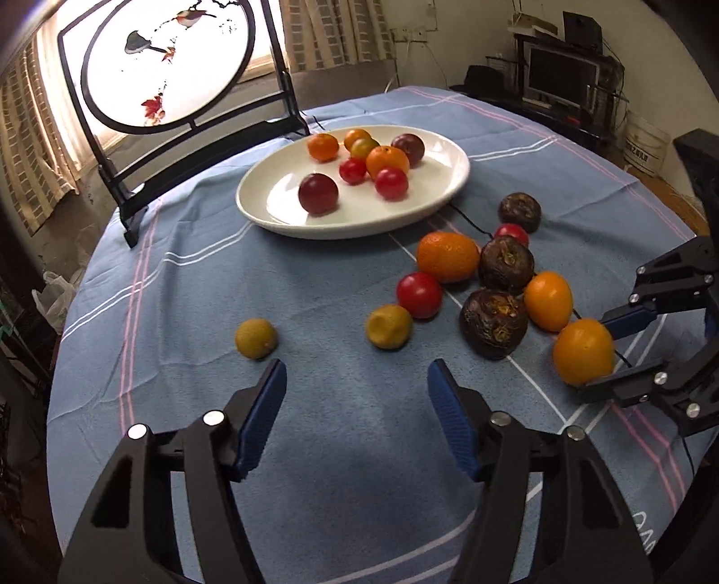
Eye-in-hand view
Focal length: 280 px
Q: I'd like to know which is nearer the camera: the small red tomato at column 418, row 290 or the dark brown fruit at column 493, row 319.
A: the dark brown fruit
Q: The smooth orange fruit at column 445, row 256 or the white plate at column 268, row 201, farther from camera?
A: the white plate
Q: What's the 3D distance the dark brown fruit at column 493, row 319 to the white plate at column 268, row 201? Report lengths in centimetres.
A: 25.5 cm
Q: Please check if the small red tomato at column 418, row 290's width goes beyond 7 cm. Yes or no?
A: no
